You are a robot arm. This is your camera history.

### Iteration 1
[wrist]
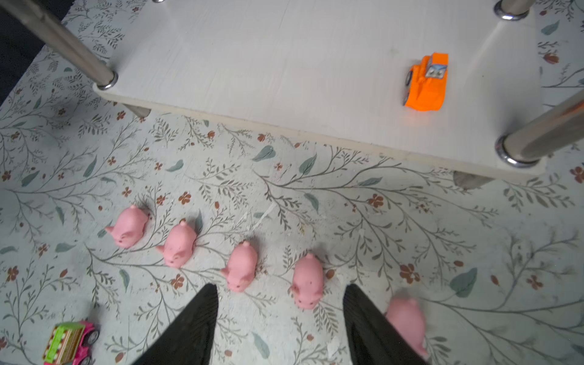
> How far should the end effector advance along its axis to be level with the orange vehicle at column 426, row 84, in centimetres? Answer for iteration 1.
12.9 cm

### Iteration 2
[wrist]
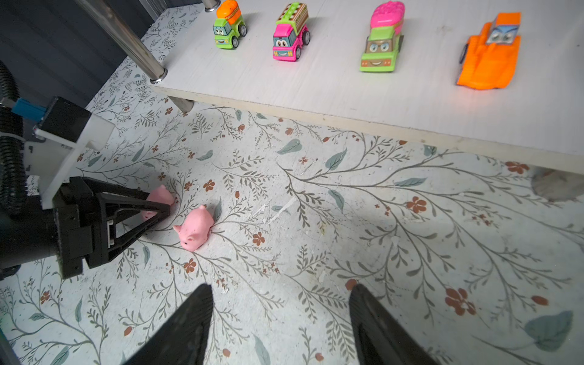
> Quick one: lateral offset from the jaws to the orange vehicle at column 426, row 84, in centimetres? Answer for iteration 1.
Right 12.8 cm
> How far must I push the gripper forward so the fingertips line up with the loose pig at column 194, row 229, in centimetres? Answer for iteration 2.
12.1 cm
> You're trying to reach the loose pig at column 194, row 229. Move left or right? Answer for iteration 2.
Left
